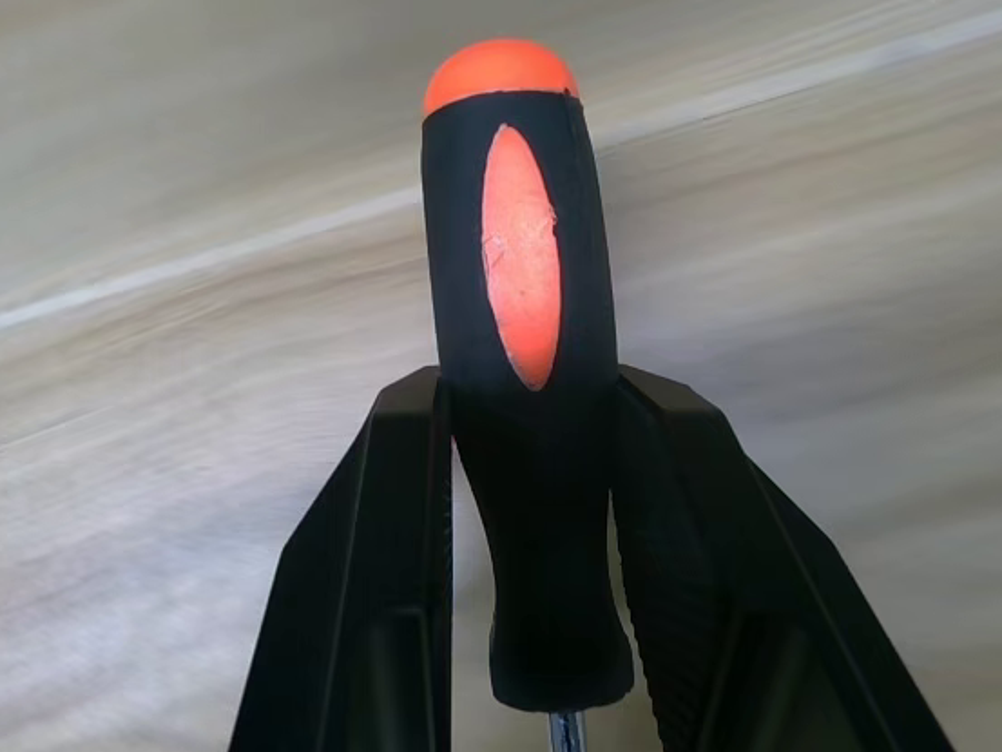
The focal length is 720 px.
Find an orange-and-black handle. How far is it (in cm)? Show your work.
Position in the image: (517, 250)
Edges: (496, 40), (563, 709)
Size in the image = √((563 − 496)² + (709 − 40)²) = 672 px
Physical size ≈ 8.6 cm
Depth = focal length × physical size / size in the image = 720 × 8.6 / 672 = 9.2 cm
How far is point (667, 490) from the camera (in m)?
0.072
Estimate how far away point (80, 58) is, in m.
0.187
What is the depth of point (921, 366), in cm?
13.4
